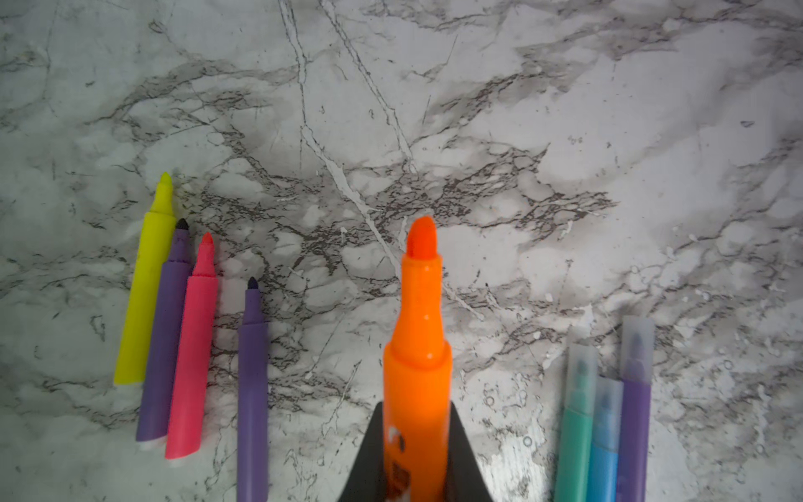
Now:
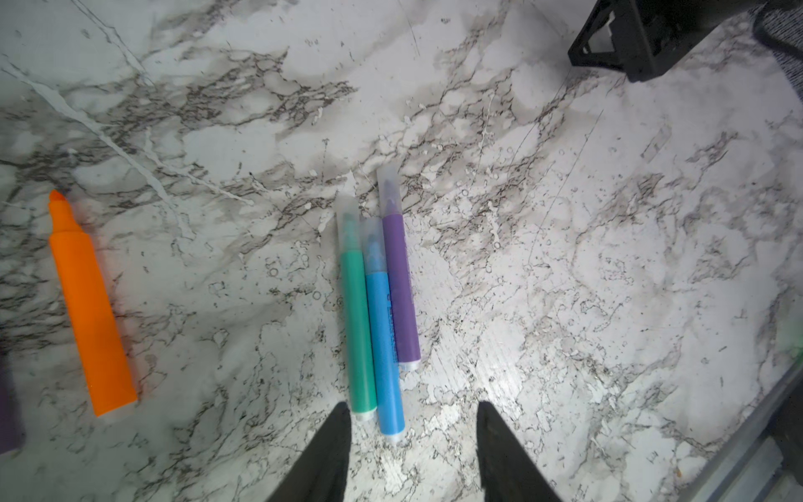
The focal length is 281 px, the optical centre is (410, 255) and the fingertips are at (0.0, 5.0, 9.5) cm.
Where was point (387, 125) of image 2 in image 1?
[644, 255]
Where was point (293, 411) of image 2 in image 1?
out of view
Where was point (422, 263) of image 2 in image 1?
[654, 442]
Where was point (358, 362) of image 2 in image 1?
out of view
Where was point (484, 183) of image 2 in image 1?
[757, 359]
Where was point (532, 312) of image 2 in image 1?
out of view
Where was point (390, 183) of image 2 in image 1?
[642, 339]
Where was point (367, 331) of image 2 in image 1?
out of view
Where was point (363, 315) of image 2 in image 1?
[582, 496]
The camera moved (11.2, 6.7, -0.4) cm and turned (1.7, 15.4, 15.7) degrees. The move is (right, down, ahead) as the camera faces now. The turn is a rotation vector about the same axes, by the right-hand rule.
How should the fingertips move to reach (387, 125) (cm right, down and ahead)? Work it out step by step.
Match in image 1: (644, 255)
Lens distortion: small
With the camera's turn undone = (644, 255) rotated by (-1.7, -15.4, -15.7) degrees = (532, 219)
Disparity in x = 532 − 387 = 145 px
Pixels from centre = 532 − 410 = 122 px
Depth = (focal length × move right − pixels from centre × move ahead) / disparity = (281 × 11.2 − 122 × (-0.4)) / 145 = (3147.2 − (-48.8)) / 145 = 3196 / 145 = 22.0 cm
Right of the camera ≈ -1.8 cm
Down from the camera ≈ -9.6 cm
From the fingertips = (right, down, depth) − fingertips = (-1.8, -9.6, 22.0) − (0.0, 5.0, 9.5) = (-1.8, -14.6, 12.5) cm
If I closed now, would that point be between the fingertips? no
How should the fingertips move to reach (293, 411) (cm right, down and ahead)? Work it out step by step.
Match in image 1: out of view, so can't triangulate
Depth by eye ≈ 17.0 cm
Right of the camera ≈ -7.1 cm
Down from the camera ≈ 8.9 cm
From the fingertips = (right, down, depth) − fingertips = (-7.1, 8.9, 17.0) − (0.0, 5.0, 9.5) = (-7.1, 3.9, 7.5) cm
If I closed now, would that point be between the fingertips? no
